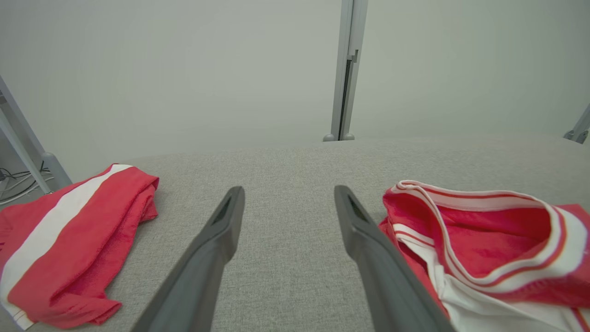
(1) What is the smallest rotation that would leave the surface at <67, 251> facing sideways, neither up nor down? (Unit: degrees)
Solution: 82
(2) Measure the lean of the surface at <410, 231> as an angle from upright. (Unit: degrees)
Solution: 88
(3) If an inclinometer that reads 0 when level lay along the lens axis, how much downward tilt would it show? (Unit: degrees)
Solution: 32
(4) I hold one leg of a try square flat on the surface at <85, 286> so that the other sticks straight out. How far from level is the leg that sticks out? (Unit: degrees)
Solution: 58
